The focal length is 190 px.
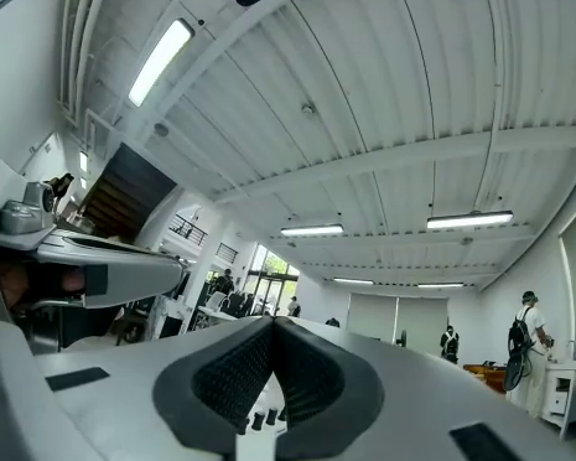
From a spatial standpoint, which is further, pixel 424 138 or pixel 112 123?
pixel 112 123

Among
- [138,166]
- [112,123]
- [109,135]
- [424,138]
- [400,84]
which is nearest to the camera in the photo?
[400,84]

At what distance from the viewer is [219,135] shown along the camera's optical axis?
2.207 m

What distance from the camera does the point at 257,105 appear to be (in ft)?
5.691

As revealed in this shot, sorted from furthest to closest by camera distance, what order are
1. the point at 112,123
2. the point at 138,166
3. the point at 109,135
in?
the point at 138,166 → the point at 109,135 → the point at 112,123

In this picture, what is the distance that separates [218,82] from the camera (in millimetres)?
1531

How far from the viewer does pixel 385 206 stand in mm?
2645

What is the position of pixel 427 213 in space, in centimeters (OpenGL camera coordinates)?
(212.8, 24.1, -249.7)

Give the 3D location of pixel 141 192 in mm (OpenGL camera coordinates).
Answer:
(-2958, 760, -3125)

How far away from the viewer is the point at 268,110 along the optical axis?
5.784 ft

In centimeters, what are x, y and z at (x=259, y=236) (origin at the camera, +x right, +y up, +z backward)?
(-68.8, -13.6, -448.3)

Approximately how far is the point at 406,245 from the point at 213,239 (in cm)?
360.1

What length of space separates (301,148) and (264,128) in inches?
19.64

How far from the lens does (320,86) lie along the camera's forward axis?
1420mm

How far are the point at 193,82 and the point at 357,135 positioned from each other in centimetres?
185.2

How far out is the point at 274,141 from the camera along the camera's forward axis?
213.3 cm

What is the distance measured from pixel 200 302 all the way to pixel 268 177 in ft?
9.211

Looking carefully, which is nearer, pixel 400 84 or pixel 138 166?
pixel 400 84

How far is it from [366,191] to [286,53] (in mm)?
1926

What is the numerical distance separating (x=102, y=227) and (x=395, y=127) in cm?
565.4

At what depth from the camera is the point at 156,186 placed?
314.9 centimetres

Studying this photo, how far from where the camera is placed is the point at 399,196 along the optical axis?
238.9 centimetres

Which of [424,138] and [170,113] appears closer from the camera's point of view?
[424,138]
